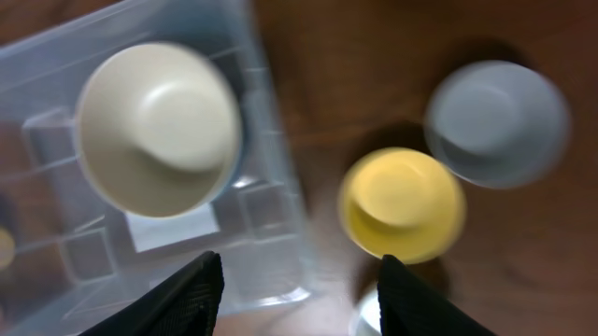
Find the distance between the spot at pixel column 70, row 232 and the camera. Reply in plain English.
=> 42.7 cm.
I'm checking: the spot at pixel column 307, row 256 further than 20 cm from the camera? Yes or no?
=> Yes
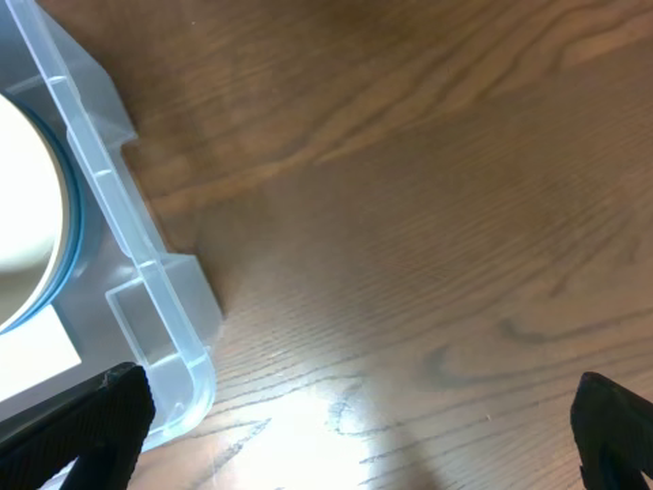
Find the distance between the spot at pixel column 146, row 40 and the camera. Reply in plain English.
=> 35.1 cm.
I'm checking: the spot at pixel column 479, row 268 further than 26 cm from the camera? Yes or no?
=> Yes
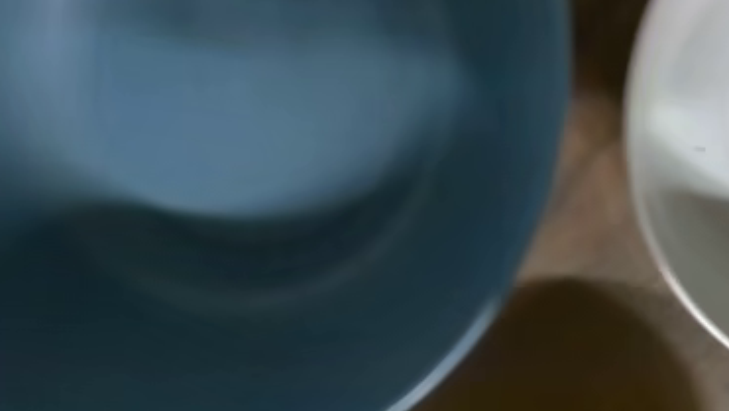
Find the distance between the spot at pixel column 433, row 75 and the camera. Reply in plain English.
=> 17.2 cm.
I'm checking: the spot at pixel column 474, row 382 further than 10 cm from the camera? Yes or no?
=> Yes
